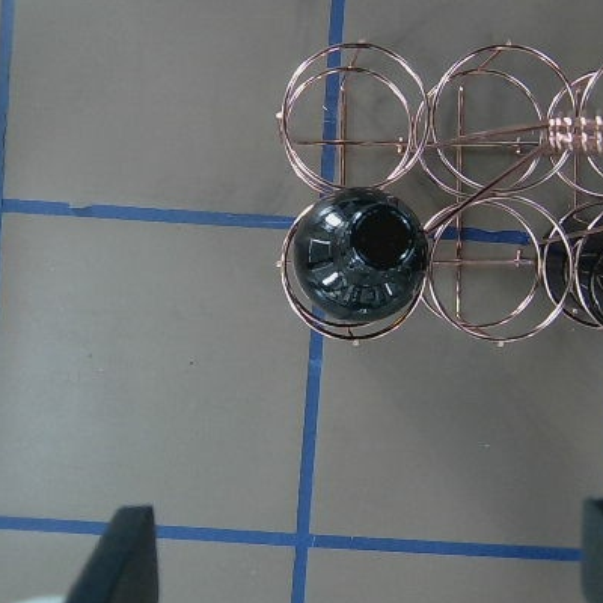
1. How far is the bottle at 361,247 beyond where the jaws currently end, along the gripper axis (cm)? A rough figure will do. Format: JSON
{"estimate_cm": 11}
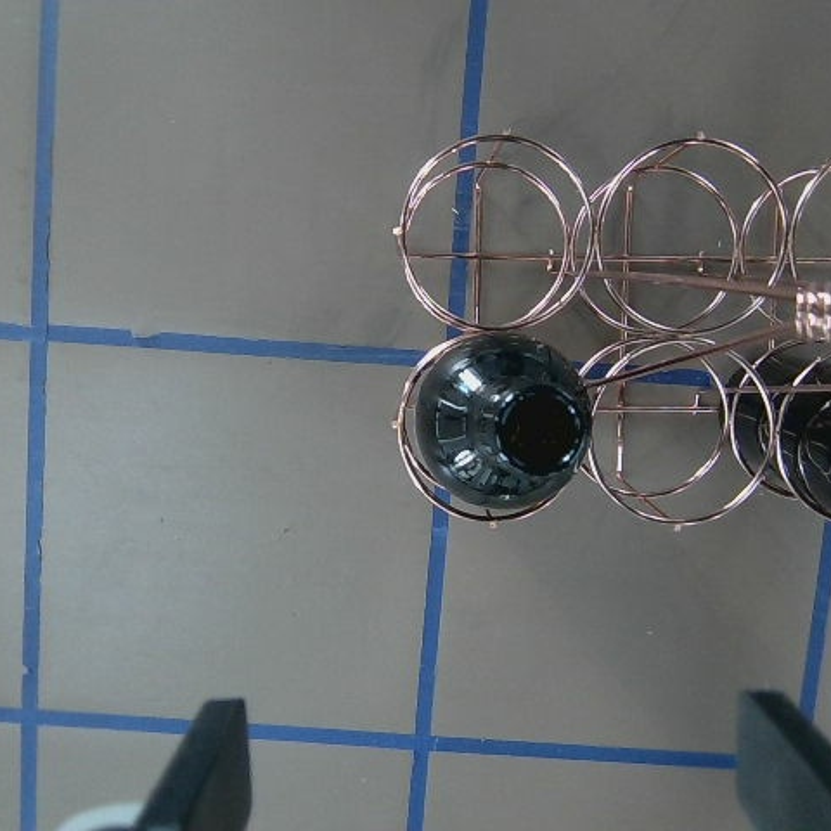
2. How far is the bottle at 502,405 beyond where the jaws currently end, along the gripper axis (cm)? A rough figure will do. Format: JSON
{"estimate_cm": 7}
